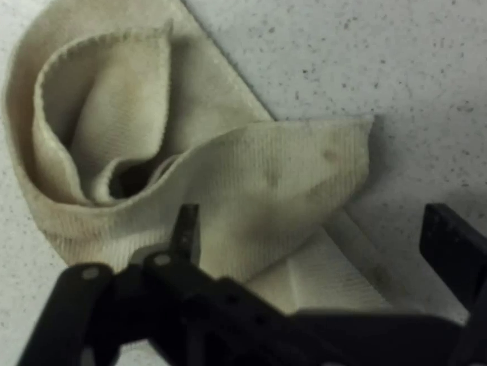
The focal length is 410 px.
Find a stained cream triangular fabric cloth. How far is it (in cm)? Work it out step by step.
Pixel: (144, 132)
Endpoints: (4, 90), (367, 169)
Size in pixels = sqrt((367 - 4)^2 + (169 - 90)^2) = 371 px
Actual size: about 16.2 cm
Depth = focal length * actual size / size in pixels = 410 * 16.2 / 371 = 17.9 cm
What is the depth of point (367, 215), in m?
0.20
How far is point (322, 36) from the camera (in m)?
0.17
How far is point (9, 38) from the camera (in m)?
0.19
